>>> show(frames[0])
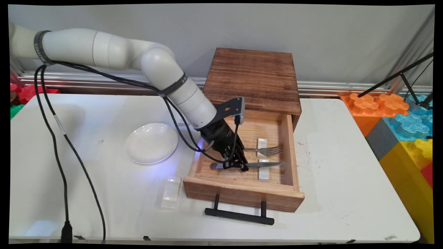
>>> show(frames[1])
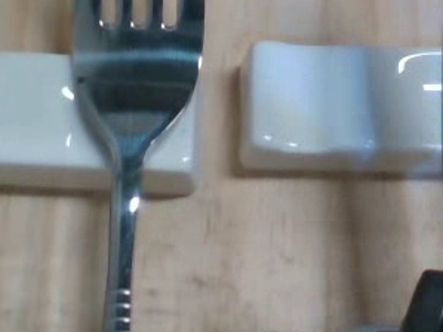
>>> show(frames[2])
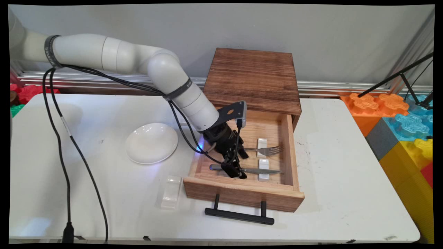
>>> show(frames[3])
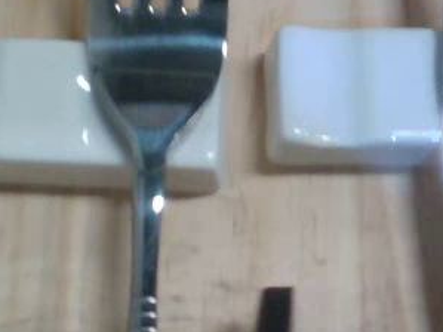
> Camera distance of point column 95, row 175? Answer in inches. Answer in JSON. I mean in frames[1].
{"value_in": 9.1}
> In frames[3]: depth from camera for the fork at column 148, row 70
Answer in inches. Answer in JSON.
{"value_in": 8.2}
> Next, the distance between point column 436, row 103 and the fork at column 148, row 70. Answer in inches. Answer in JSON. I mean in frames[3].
{"value_in": 2.8}
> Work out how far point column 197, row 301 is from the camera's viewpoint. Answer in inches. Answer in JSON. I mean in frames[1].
{"value_in": 9.2}
